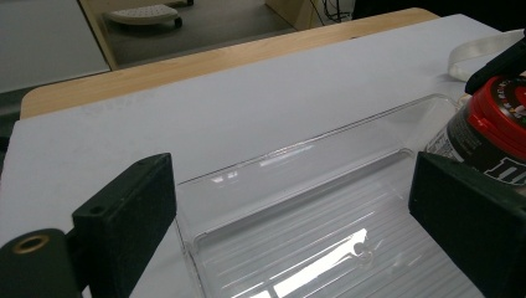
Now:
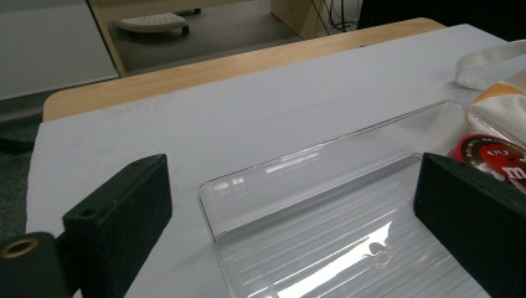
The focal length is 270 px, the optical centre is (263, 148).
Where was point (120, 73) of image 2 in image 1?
[112, 67]
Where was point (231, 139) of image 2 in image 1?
[214, 136]
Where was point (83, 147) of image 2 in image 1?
[60, 146]
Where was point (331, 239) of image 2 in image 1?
[315, 239]
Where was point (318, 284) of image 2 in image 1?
[299, 287]
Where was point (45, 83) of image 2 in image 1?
[34, 78]
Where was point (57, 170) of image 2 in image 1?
[32, 171]
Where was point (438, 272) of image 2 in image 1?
[424, 272]
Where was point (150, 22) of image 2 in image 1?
[142, 15]
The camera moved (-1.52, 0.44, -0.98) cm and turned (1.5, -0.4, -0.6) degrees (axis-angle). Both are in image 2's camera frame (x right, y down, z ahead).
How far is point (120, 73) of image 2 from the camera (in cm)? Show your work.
Same point in image 1: (112, 67)
Lens distortion: small
Without the rotation = (112, 67) rotated by (-1.5, 0.4, 0.6) degrees = (116, 73)
Disparity in x = 116 - 120 = -4 px, too small to triangulate
Depth: about 132.3 cm
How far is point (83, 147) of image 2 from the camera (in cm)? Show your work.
Same point in image 1: (60, 146)
Lens distortion: small
Without the rotation = (60, 146) rotated by (-1.5, 0.4, 0.6) degrees = (63, 151)
Disparity in x = 63 - 83 = -20 px
Pixels from centre = 63 - 263 = -200 px
Depth = (focal length * move right - pixels from centre * move ahead) / disparity = (270 * (-1.52) - (-200) * (-0.98)) / (-20) = (-410.4 - 196) / (-20) = -606.4 / (-20) = 30.3 cm
